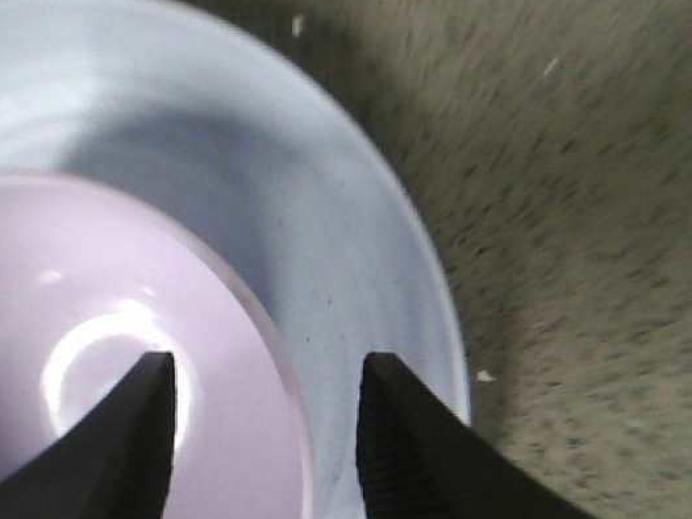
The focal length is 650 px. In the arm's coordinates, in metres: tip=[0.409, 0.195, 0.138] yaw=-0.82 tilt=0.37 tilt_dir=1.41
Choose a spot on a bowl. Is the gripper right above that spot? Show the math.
Bowl: pixel (9, 294)
Where the gripper would land: (292, 370)
Gap right in the image ≈ -0.088 m
Gap up in the image ≈ 0.007 m
Image right, in the arm's axes = (cos(yaw), sin(yaw)) = (cos(-0.82), sin(-0.82)) = (0.682, -0.731)
Image up, in the arm's axes = (-sin(yaw), cos(yaw)) = (0.731, 0.682)
Move = gap right × image right + gap up × image up = -0.088 × (0.682, -0.731) + 0.007 × (0.731, 0.682) = (-0.055, 0.069) m
Target = tip + move = (0.409, 0.195) + (-0.055, 0.069) = (0.354, 0.264) m
Distance to move = √((-0.055)² + 0.069²) = 0.088 m
Lined up (within 0.02 m)? 0.088 ≥ 0.02, so no
